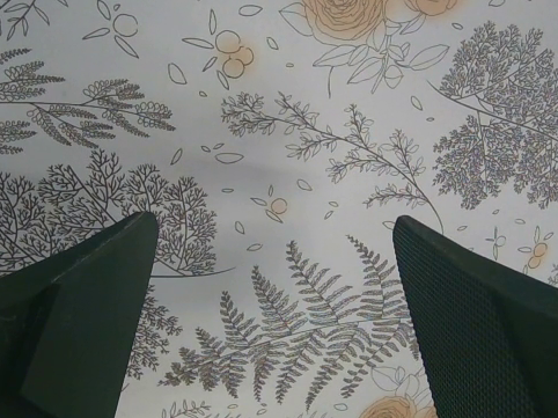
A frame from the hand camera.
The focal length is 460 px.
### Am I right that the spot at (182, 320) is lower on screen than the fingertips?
yes

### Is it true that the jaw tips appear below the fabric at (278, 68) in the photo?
yes

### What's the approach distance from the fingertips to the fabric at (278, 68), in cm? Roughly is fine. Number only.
6

